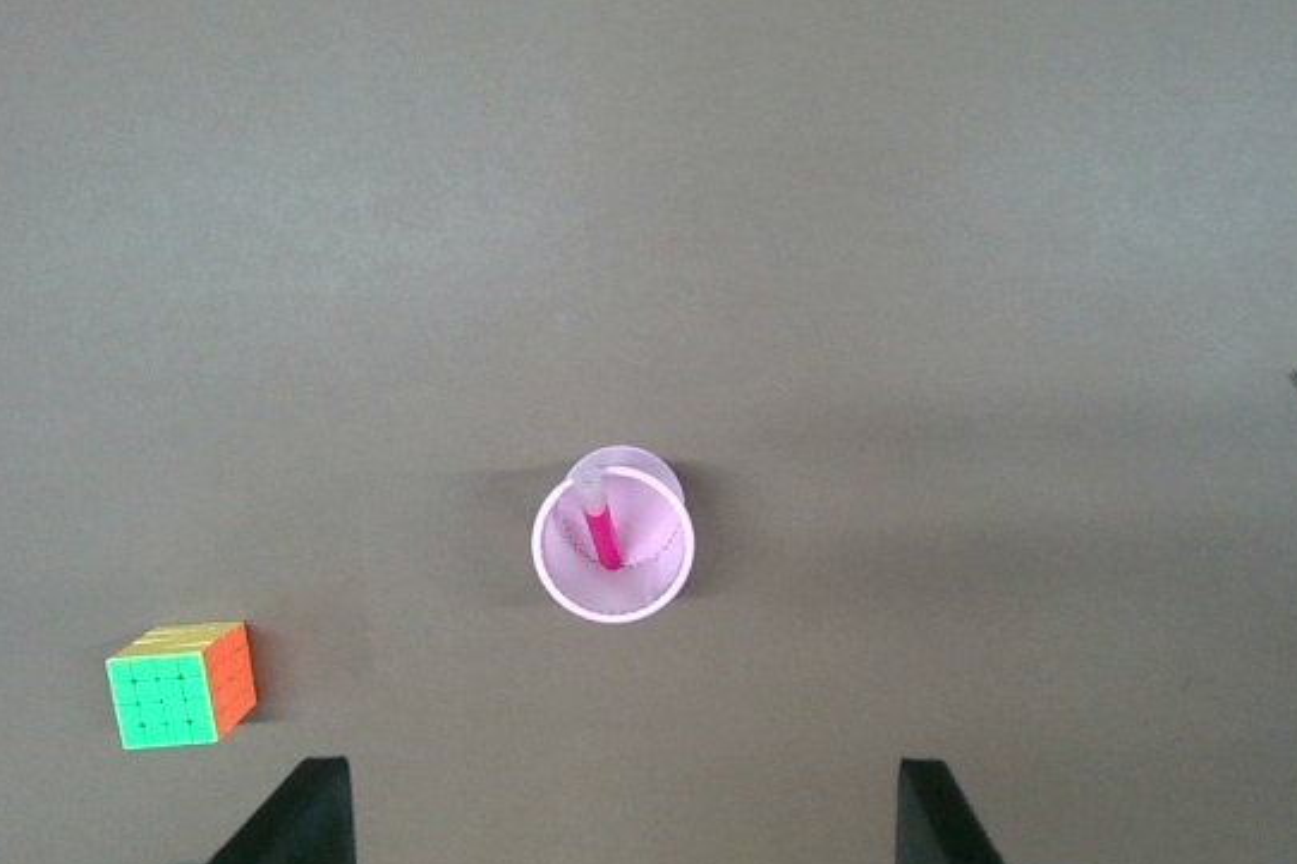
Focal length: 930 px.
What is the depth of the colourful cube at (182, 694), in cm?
62.0
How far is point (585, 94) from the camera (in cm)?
57.0
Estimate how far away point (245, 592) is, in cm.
61.7
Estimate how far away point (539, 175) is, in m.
0.577
